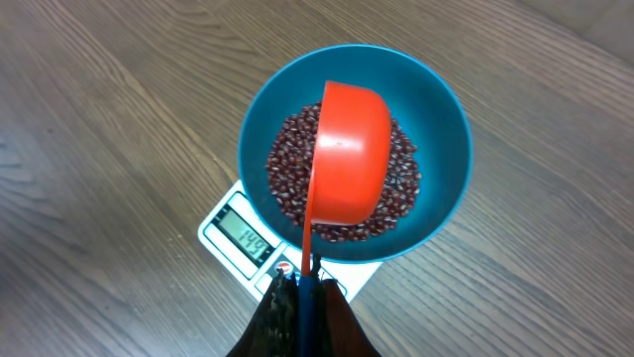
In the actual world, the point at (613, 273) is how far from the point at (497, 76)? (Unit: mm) 216
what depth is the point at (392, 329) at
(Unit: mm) 288
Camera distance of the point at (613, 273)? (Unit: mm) 285
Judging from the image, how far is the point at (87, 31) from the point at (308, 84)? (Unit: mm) 344
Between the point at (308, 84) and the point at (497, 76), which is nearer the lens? point at (308, 84)
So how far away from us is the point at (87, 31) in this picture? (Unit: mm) 419
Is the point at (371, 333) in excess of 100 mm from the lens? yep
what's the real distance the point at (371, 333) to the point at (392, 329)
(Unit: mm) 19
